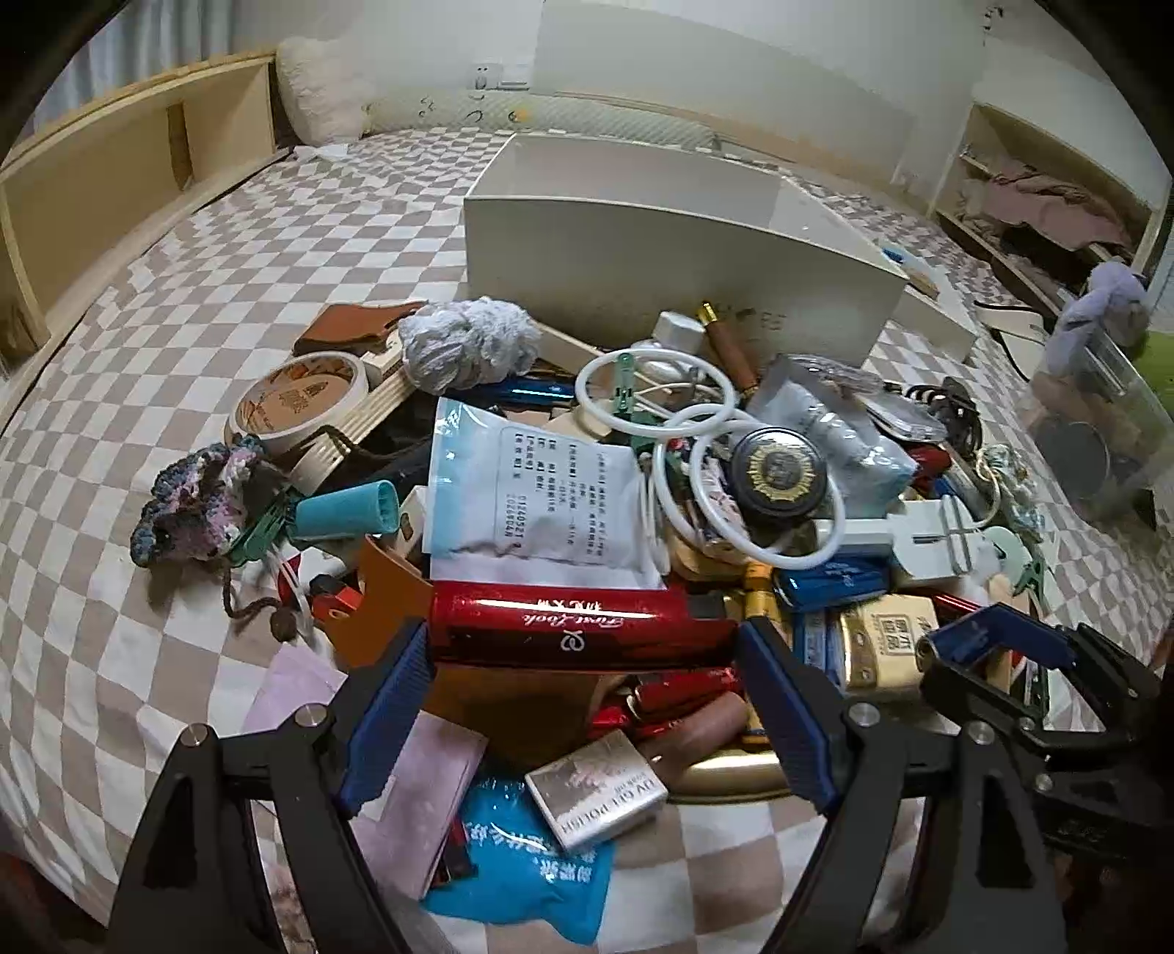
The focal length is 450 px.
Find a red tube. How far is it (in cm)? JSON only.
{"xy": [579, 629], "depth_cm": 9.7}
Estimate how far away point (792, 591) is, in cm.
15.7
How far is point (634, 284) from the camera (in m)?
0.233
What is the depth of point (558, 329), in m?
0.254
